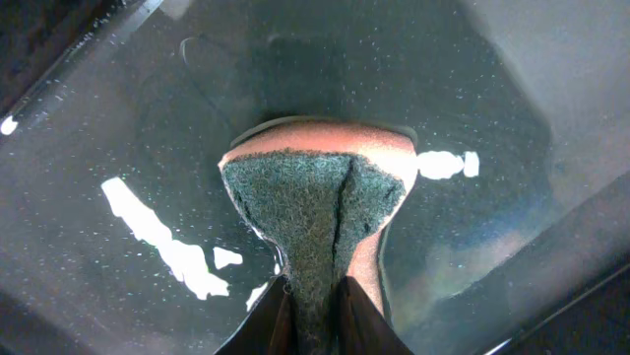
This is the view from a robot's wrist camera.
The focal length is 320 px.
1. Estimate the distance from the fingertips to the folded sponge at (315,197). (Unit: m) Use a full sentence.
The separation between the fingertips and the folded sponge at (315,197) measures 0.034 m.
